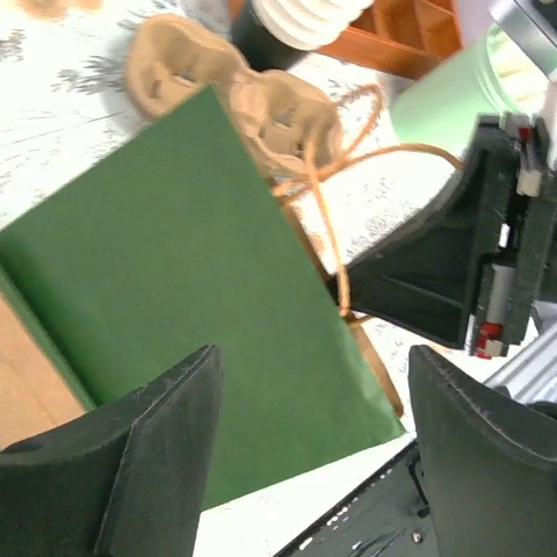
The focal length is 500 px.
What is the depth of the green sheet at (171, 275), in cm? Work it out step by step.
Physical size ≈ 20.1 cm
Opposite edges: (97, 166), (304, 471)
Size in pixels = √((304 - 97)² + (471 - 166)²) = 369 px
Depth = focal length · physical size / size in pixels = 500 · 20.1 / 369 = 27.2 cm
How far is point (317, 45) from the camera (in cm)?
45.3
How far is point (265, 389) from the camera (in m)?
0.271
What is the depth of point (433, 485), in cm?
11.4
